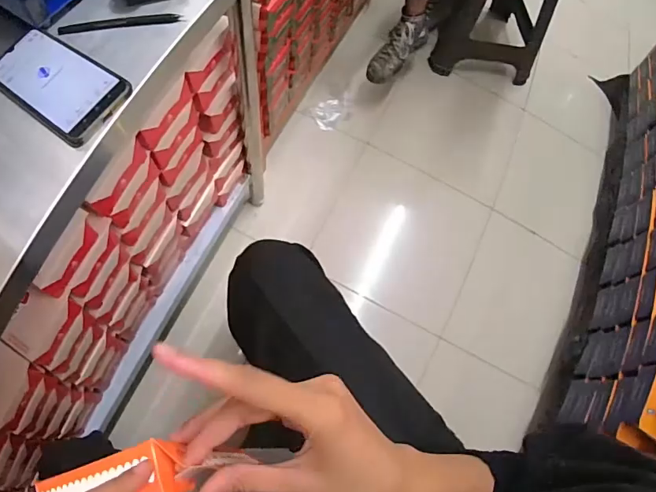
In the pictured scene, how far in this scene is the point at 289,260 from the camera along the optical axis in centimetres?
62.9

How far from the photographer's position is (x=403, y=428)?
1.752 ft

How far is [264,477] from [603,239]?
1273 millimetres

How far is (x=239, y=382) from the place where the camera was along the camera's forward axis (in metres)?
0.22

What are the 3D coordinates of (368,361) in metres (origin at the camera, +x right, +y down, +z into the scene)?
(0.052, 0.144, 0.591)

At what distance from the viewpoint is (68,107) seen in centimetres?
37.5

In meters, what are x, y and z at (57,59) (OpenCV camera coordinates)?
(-0.257, -0.185, 0.391)

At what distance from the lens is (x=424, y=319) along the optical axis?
1245mm

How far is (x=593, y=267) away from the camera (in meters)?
1.20

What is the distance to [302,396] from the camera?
0.23m

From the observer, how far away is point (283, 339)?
56.6 centimetres

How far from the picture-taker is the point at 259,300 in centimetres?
60.5

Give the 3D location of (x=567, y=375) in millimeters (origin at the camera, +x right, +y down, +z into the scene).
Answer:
(593, 309, 1047)
